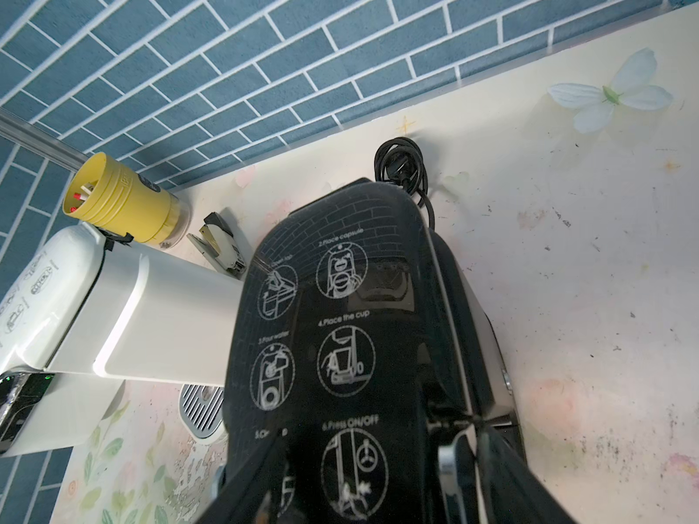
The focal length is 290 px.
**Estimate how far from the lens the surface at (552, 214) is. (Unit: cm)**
30.8 cm

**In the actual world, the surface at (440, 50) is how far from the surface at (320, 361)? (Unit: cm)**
47.6 cm

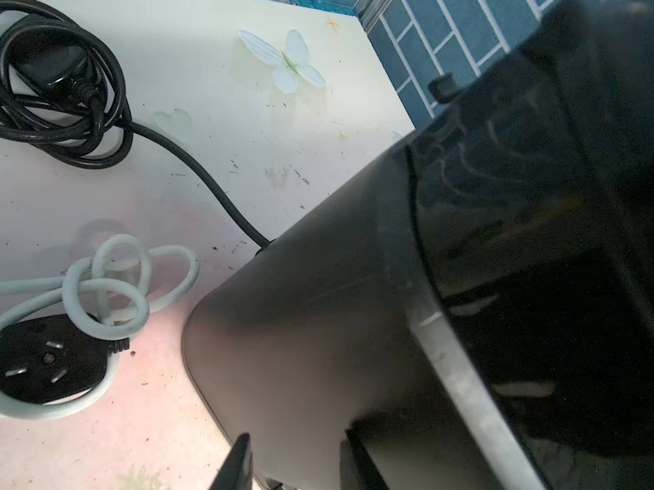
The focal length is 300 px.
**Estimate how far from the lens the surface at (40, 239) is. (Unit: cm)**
16.9 cm

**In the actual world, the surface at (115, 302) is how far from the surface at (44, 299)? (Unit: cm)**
3.7 cm

